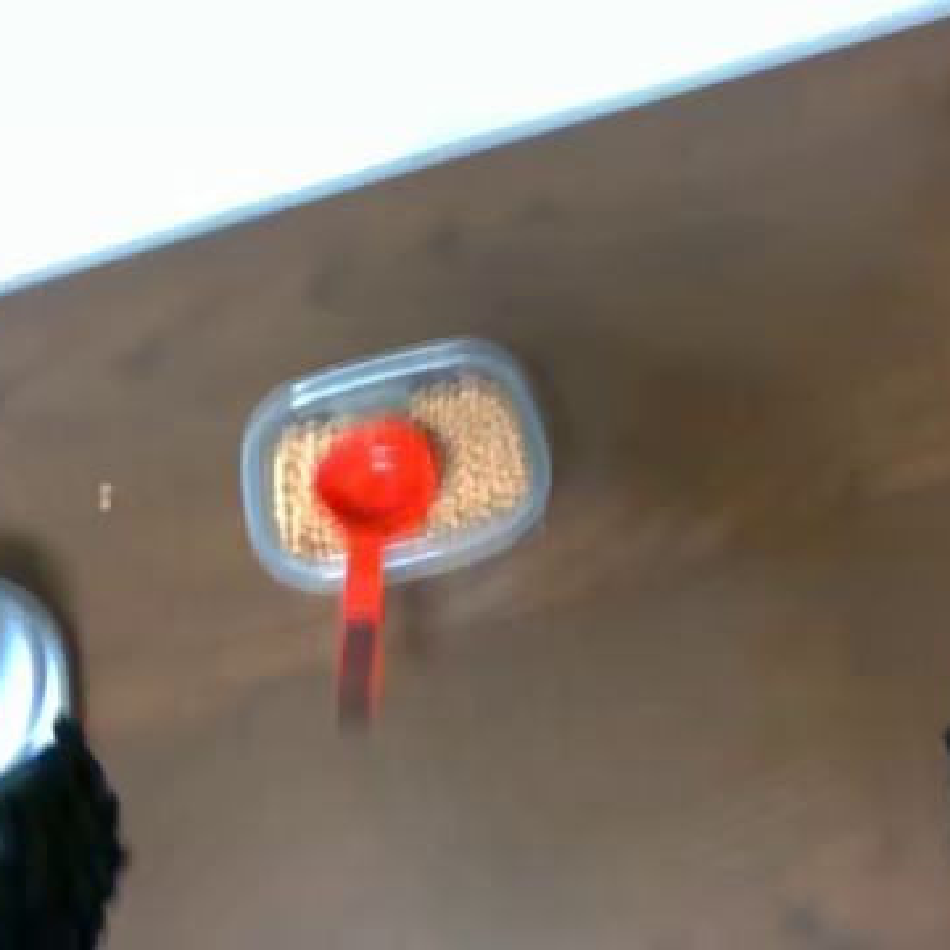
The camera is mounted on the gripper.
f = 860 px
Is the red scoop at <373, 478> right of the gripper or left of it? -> left
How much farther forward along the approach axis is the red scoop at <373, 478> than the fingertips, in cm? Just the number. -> 34.4
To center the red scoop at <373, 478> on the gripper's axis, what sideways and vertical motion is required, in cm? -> left by 7.2 and down by 12.4
